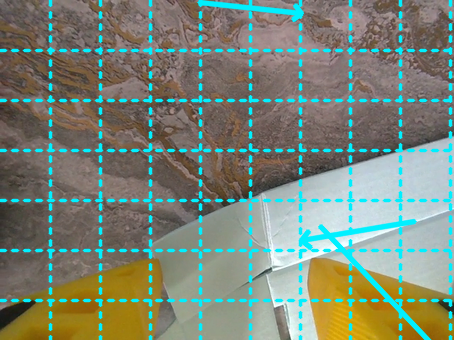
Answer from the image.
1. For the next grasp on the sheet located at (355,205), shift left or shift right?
Right.
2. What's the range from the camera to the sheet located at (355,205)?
Approximately 12.1 cm.
